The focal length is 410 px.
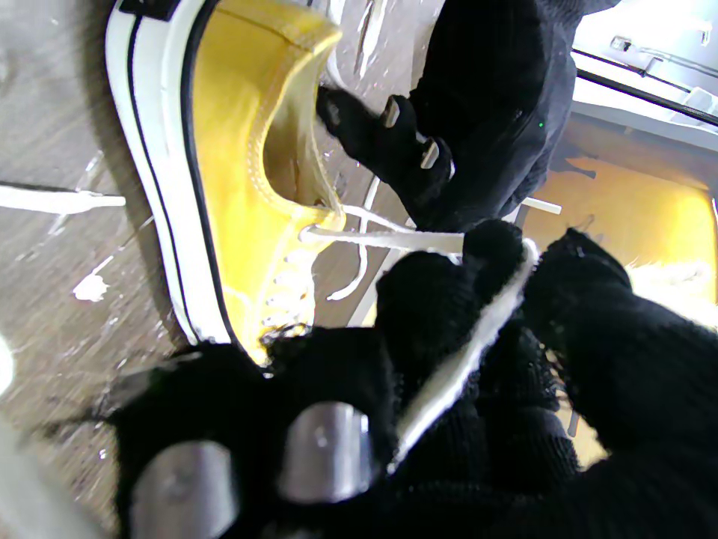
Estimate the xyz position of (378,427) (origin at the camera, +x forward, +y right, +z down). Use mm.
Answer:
(65, 3, 26)

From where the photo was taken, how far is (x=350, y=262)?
521 mm

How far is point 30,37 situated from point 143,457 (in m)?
0.131

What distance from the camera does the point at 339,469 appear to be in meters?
0.061

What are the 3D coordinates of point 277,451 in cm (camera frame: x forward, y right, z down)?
(6.5, -1.3, 2.9)

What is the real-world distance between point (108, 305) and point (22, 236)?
0.058 metres

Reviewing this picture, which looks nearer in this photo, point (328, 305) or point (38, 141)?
point (38, 141)

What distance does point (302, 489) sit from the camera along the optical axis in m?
0.061

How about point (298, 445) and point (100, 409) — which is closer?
point (298, 445)

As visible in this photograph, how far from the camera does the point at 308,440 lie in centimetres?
6.4

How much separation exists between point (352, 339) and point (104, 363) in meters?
0.184

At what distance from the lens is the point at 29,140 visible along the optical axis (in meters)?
0.138

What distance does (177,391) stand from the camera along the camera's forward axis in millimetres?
71

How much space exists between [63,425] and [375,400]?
201 mm

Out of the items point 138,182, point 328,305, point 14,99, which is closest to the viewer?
point 14,99

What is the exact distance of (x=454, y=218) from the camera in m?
0.208

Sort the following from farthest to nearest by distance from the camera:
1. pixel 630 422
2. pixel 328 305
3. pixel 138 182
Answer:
pixel 328 305 > pixel 138 182 > pixel 630 422

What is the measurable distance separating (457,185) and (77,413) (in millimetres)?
216

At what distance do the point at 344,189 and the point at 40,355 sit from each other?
0.303 metres

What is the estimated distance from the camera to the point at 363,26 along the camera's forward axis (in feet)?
1.056

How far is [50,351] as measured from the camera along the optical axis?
17.7cm

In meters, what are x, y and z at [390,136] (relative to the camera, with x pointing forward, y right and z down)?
(0.205, 0.016, -0.066)

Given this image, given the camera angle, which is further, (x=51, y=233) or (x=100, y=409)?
(x=100, y=409)
